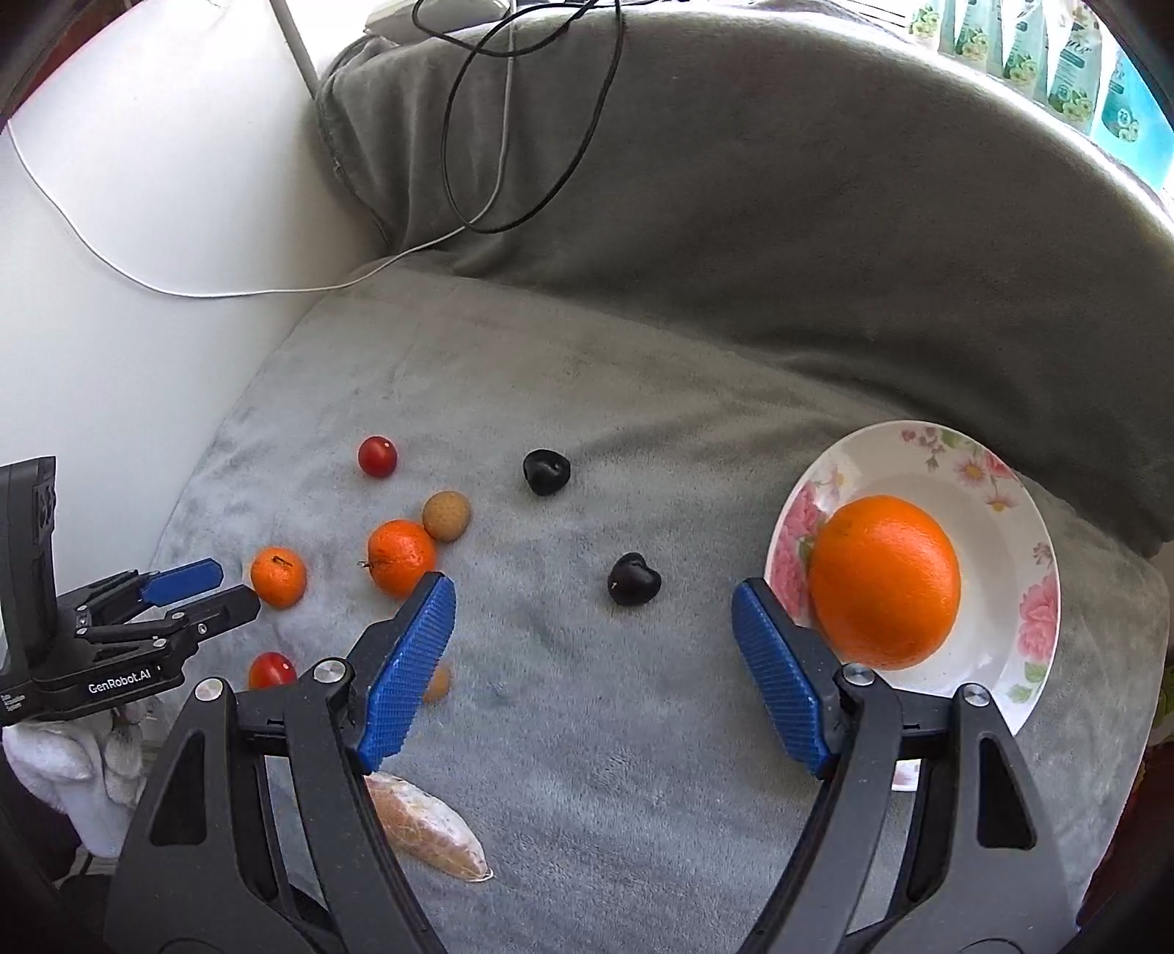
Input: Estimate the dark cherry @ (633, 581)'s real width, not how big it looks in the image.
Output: The dark cherry @ (633, 581) is roughly 2.2 cm across.
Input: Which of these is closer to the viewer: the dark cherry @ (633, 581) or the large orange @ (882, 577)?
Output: Comparing how far the dark cherry @ (633, 581) and the large orange @ (882, 577) are from the camera, the nearer is the large orange.
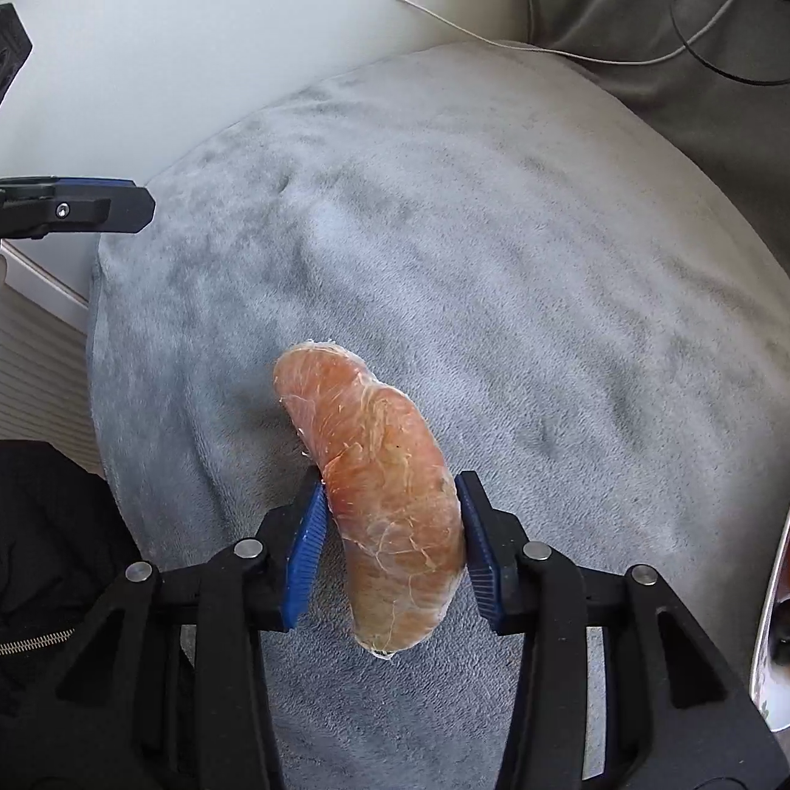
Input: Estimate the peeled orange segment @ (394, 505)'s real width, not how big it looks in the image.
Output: The peeled orange segment @ (394, 505) is roughly 3.7 cm across.
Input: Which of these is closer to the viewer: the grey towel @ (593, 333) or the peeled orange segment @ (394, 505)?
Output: Comparing how far the grey towel @ (593, 333) and the peeled orange segment @ (394, 505) are from the camera, the nearer is the peeled orange segment.
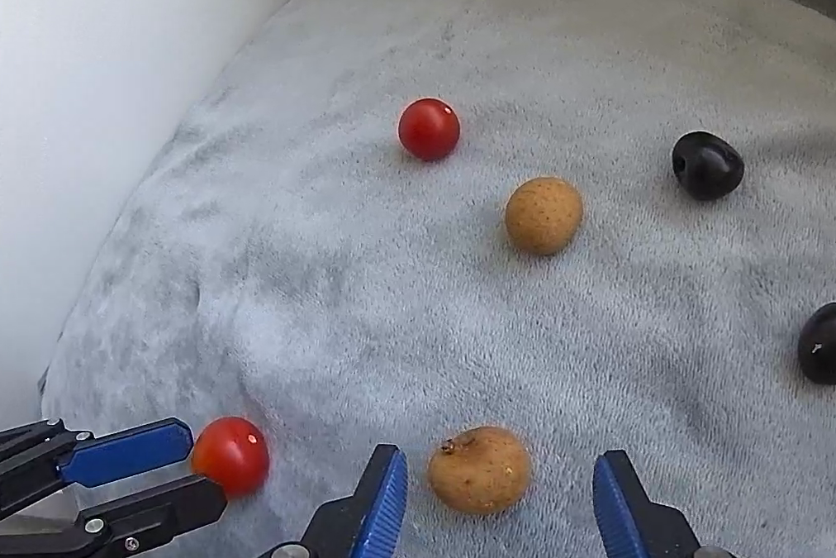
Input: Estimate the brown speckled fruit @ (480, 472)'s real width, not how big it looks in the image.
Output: The brown speckled fruit @ (480, 472) is roughly 2.9 cm across.
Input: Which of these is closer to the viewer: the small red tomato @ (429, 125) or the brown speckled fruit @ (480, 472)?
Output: Comparing how far the small red tomato @ (429, 125) and the brown speckled fruit @ (480, 472) are from the camera, the nearer is the brown speckled fruit.
